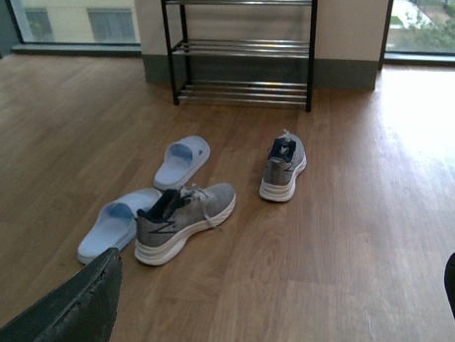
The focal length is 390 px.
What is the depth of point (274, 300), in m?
0.723
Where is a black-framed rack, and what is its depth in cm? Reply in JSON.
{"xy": [270, 91], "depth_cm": 161.4}
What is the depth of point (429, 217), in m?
0.912
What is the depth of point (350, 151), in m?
1.183
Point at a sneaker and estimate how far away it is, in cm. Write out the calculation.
Location: (185, 211)
Opposite edges: (135, 248), (226, 183)
Size in pixels = √((226 - 135)² + (248 - 183)²) = 112 px
True size ≈ 26.0 cm
Distance = focal length · true size / size in pixels = 390 · 26.0 / 112 = 90.5 cm
